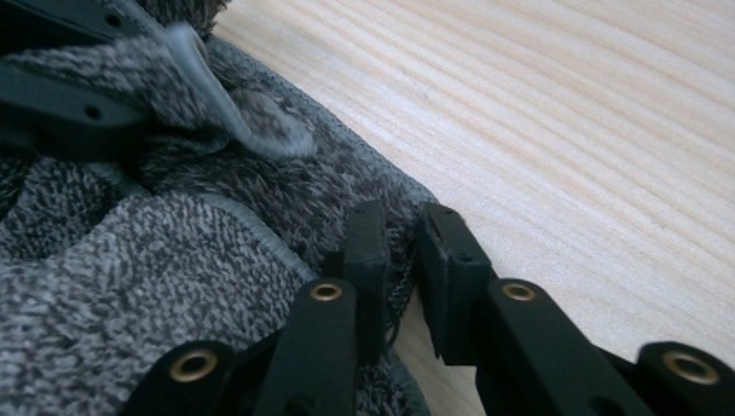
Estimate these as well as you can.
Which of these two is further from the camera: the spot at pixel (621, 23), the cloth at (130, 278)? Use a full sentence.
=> Comparing how far the spot at pixel (621, 23) and the cloth at (130, 278) are from the camera, the farther is the spot at pixel (621, 23).
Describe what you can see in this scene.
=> A rumpled, fuzzy grey cloth with a stitched border covers the left side of a pale surface with wood grain. A black gripper with brass-coloured rings reaches in from the bottom, its two jaws at the cloth's edge. More black parts, which look like another gripper, are at the upper left by a raised fold of the cloth.
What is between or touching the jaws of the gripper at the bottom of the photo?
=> The edge of a grey cloth
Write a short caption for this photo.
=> A black robotic gripper reaches for the edge of a fuzzy grey cloth on a light wooden surface.
